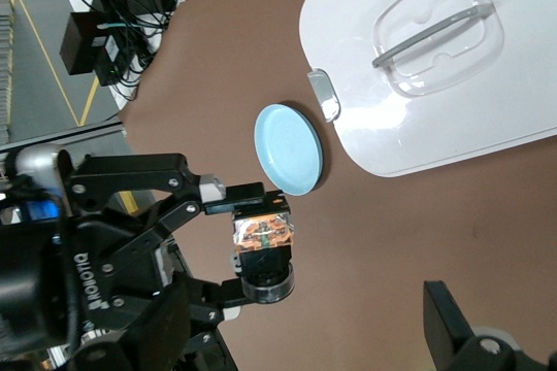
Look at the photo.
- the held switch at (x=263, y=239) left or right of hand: left
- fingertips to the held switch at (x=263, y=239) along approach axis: 8.2 cm
